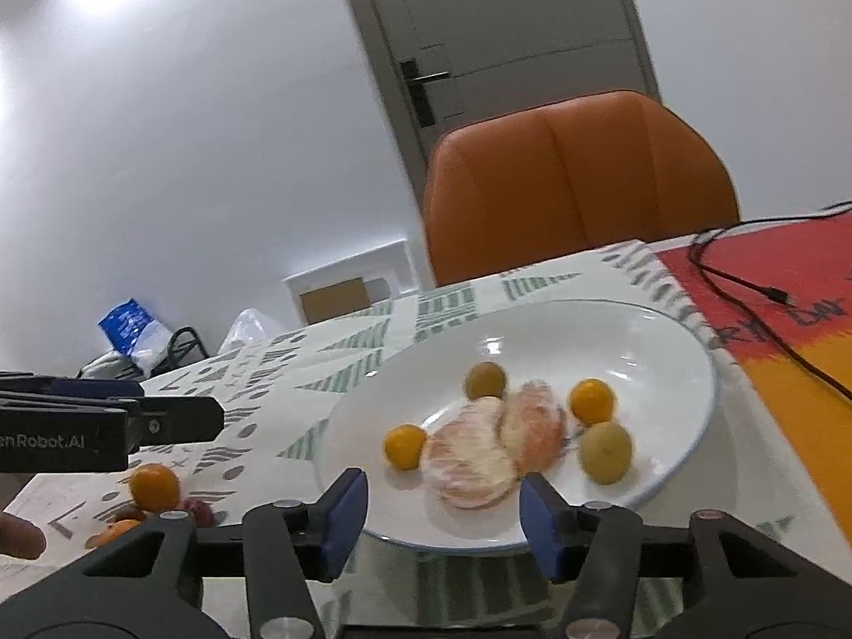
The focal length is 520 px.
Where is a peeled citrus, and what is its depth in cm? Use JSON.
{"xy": [488, 446], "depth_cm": 25.3}
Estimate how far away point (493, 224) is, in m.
0.729
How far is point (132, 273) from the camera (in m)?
1.844
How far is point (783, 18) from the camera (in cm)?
66.2
